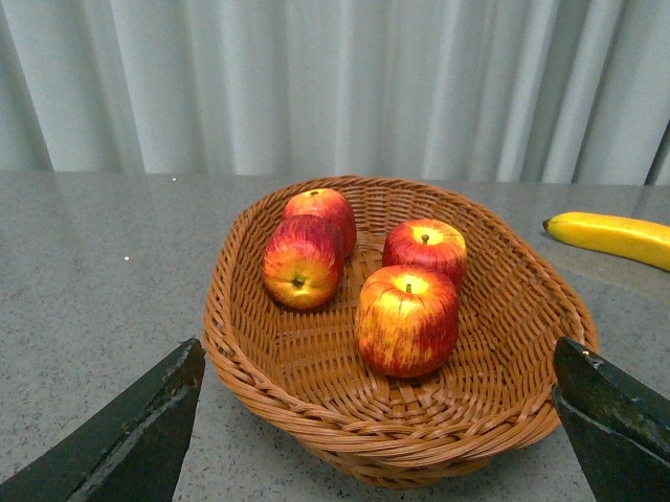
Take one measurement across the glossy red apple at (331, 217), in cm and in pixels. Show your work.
Real span ≈ 6.6 cm
Opposite edges: (296, 195), (356, 233)
Span in the image = √((356 - 296)² + (233 - 195)²) = 71 px
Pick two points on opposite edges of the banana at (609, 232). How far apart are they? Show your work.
Real span ≈ 4.1 cm
Opposite edges: (604, 252), (614, 216)
Span in the image = √((614 - 604)² + (252 - 216)²) = 37 px
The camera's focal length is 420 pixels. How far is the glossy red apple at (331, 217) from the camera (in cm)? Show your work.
Distance = focal length · real span / span in the image = 420 · 6.6 / 71 = 39.0 cm
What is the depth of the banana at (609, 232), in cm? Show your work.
Distance = focal length · real span / span in the image = 420 · 4.1 / 37 = 46.5 cm
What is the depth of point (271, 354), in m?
0.286
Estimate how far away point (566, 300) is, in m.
0.261
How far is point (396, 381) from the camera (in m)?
0.275
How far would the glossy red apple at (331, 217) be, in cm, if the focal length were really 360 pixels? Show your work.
Distance = focal length · real span / span in the image = 360 · 6.6 / 71 = 33.5 cm
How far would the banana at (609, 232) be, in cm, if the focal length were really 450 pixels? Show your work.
Distance = focal length · real span / span in the image = 450 · 4.1 / 37 = 49.9 cm
